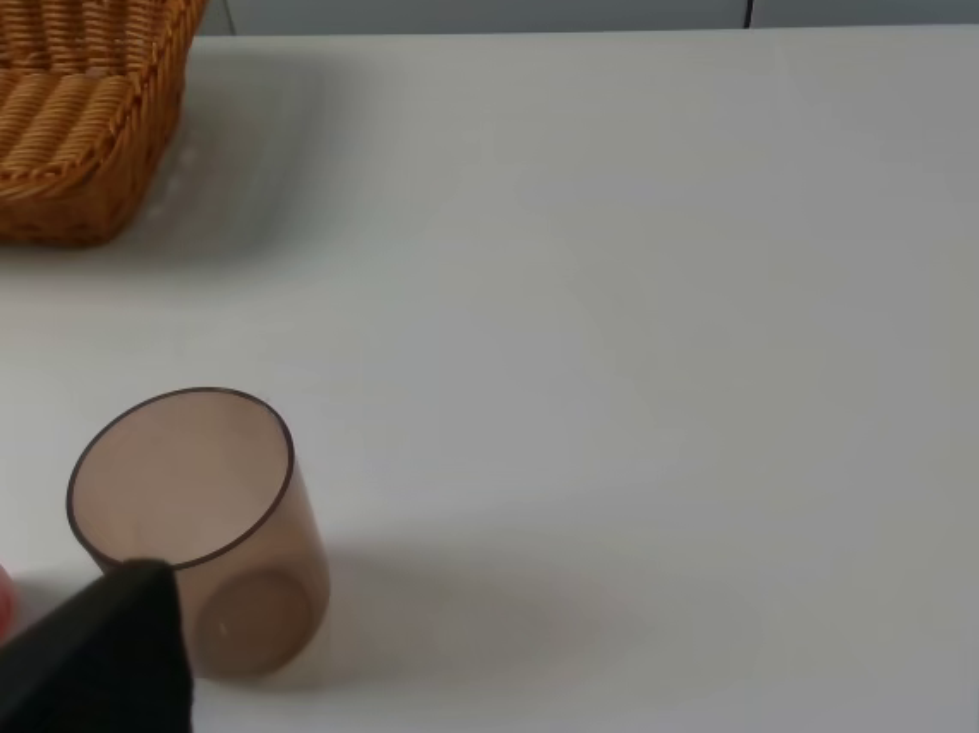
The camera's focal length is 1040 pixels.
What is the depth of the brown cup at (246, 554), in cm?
37.8
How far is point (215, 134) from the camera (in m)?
0.58
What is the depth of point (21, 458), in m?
0.44
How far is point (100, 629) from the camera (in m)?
0.11
